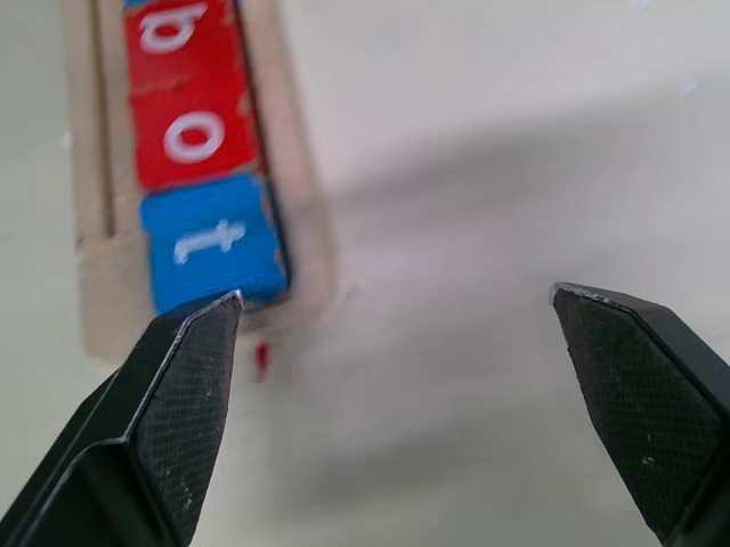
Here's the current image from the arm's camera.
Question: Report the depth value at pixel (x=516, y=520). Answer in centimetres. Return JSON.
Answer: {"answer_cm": 8.5}

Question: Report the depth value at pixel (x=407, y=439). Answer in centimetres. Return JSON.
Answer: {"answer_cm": 9.8}

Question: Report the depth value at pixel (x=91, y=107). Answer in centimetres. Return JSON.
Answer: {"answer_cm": 12.3}

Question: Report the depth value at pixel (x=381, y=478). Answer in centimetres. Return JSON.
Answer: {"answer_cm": 9.6}

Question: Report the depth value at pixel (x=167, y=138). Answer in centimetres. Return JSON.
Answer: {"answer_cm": 11.4}

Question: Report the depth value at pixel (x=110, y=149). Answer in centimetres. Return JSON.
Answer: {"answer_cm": 11.9}

